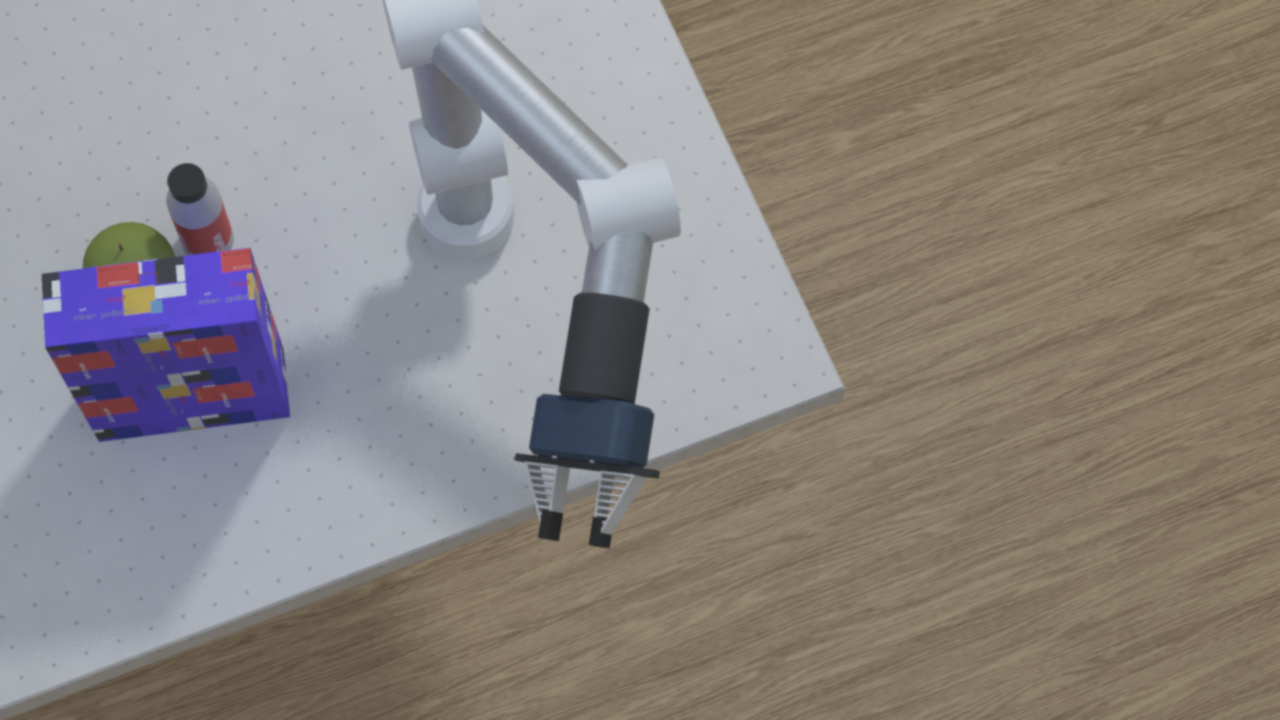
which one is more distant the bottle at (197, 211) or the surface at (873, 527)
The surface at (873, 527) is the farther one.
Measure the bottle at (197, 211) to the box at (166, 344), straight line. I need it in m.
About 0.18 m, straight-line.
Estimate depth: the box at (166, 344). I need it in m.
Looks like 1.72 m.
